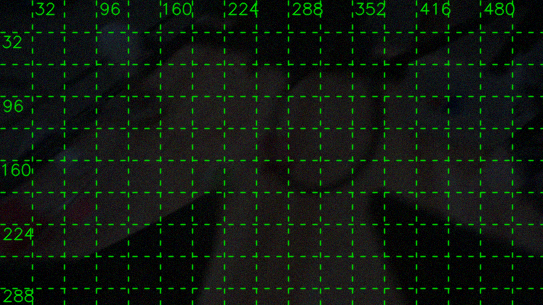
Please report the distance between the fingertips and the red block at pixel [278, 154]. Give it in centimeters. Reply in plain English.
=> Distance is 31.6 cm.
